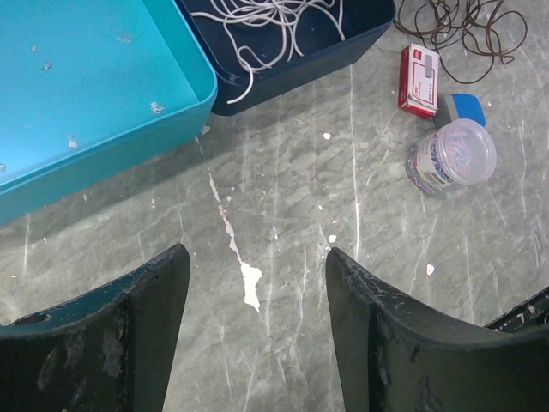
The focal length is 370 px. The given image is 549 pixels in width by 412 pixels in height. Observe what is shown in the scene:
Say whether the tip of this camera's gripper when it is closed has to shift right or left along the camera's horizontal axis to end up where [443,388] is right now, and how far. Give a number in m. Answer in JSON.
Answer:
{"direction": "right", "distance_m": 0.032}

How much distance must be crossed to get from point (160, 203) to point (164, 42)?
136 millimetres

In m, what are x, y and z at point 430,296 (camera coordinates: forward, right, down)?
(0.346, 0.146, 0.085)

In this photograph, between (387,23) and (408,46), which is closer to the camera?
(387,23)

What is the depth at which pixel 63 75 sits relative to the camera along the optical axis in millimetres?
274

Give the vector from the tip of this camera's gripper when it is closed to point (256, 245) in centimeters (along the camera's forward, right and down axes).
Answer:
(15.1, -0.7, 1.3)

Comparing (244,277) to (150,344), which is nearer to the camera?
(150,344)

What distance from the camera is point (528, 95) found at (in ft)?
1.488

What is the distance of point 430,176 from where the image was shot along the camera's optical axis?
0.342 meters

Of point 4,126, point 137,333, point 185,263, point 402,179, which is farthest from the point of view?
point 402,179

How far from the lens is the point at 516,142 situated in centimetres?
42.9

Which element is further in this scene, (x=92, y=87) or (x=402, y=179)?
(x=402, y=179)

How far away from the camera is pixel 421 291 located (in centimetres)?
34.3

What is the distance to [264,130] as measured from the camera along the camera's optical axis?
0.323 meters

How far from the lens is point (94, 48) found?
28.6 cm

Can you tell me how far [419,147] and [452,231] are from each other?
0.093 m

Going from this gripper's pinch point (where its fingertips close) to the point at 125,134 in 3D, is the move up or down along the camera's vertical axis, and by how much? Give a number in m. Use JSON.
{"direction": "up", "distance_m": 0.062}

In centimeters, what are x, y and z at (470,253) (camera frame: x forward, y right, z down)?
(37.2, 19.8, 4.8)

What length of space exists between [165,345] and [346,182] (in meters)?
0.255

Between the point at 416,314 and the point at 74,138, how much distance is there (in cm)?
26.7

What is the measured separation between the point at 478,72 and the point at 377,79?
0.147 metres

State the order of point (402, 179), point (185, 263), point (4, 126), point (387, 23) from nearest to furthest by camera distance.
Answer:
1. point (185, 263)
2. point (4, 126)
3. point (387, 23)
4. point (402, 179)

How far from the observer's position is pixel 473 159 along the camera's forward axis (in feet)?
1.069

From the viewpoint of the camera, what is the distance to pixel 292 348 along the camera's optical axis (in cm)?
29.3

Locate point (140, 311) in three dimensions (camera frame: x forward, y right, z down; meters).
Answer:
(0.092, -0.034, 0.026)

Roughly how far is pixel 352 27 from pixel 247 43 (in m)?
0.117

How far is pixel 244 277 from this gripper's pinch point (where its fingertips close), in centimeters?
14.8
